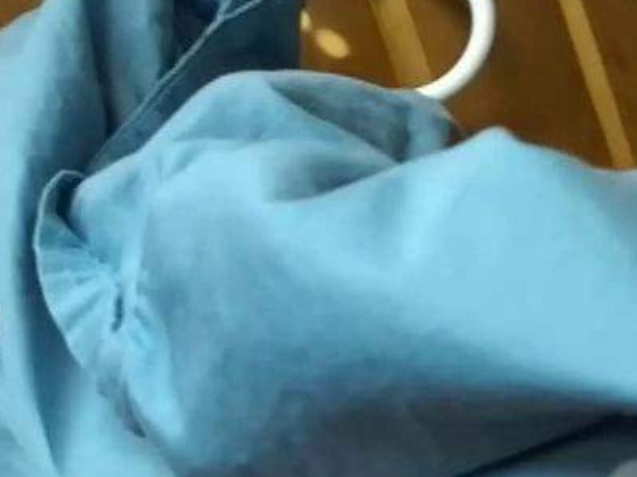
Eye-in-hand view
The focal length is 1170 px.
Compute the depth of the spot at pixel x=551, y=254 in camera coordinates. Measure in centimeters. 14.8 cm
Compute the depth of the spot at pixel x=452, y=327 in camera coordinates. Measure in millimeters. 147 mm
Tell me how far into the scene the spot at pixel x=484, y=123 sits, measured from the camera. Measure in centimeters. 42.7 cm
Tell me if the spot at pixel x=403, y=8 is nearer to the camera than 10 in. no
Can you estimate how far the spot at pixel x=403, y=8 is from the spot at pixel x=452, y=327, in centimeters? 28.7 cm
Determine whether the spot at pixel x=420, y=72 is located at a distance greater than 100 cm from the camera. no
